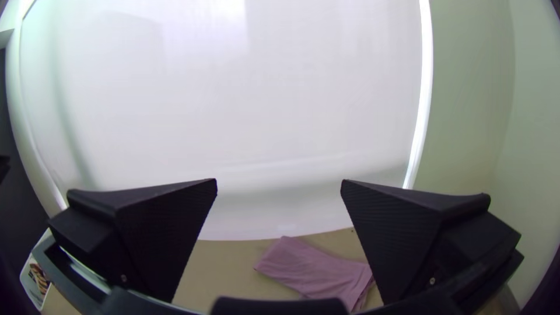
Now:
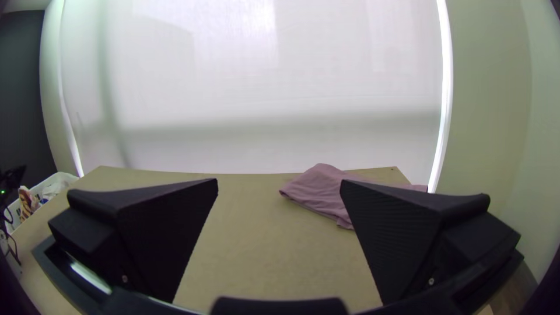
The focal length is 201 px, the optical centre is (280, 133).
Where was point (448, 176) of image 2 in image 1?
hidden
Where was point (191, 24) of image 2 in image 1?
[144, 100]
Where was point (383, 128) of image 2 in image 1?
hidden
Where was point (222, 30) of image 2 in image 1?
[177, 108]
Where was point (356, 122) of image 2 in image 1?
[321, 187]
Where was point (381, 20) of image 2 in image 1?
[355, 85]
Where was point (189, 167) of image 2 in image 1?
hidden
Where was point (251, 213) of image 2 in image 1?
[235, 287]
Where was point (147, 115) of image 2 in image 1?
[122, 182]
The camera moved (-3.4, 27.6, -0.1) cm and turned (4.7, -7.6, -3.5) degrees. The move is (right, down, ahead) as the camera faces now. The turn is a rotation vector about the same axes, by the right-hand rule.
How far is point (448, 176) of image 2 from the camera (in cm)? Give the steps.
Match in image 1: hidden, so can't triangulate
Depth: about 60.3 cm
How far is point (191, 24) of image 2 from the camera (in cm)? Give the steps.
Match in image 1: (144, 100)
Lens distortion: too large to triangulate
Depth: about 53.3 cm
